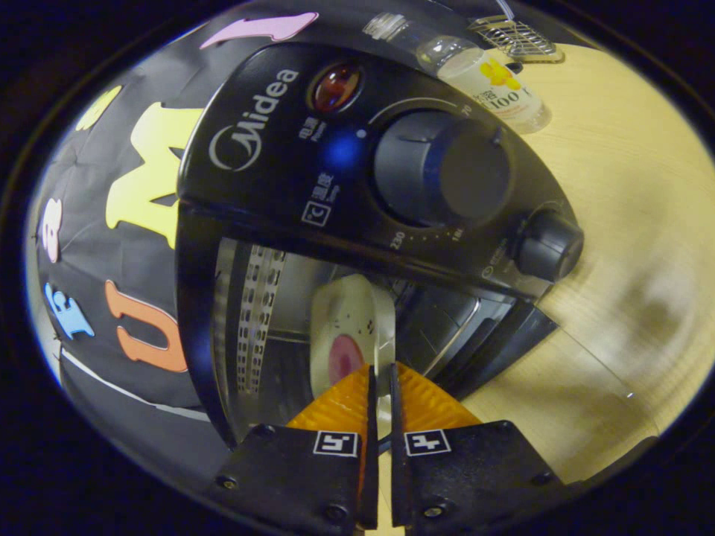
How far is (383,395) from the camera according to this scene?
113mm

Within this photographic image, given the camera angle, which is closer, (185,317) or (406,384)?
(185,317)

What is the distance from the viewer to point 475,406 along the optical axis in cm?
14.8

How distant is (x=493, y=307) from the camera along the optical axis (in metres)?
0.12

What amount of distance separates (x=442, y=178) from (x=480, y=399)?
0.645 feet

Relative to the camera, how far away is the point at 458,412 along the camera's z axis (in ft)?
0.25

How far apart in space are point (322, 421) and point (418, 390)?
50mm

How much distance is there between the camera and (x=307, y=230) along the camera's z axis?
5.6cm

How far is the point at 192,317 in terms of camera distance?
66 mm

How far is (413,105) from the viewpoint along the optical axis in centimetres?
4.4

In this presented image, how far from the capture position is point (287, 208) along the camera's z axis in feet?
0.17

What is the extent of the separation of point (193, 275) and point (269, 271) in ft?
0.34

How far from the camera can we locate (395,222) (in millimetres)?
60

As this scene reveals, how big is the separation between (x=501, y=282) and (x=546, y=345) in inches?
3.41

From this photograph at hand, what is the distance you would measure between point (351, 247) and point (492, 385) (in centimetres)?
17.3

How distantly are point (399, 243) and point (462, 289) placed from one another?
0.04m

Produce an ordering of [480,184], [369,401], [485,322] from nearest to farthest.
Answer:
1. [480,184]
2. [369,401]
3. [485,322]

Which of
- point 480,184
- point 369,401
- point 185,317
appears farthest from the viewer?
point 369,401

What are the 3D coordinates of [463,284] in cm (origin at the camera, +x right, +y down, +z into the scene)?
(4.0, 0.7, 8.2)

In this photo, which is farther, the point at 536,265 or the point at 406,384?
the point at 406,384

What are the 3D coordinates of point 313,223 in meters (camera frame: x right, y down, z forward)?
(-0.011, -0.012, 0.055)

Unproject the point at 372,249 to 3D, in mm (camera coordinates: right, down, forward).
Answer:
(4, -6, 64)

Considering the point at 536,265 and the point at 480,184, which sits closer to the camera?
the point at 480,184
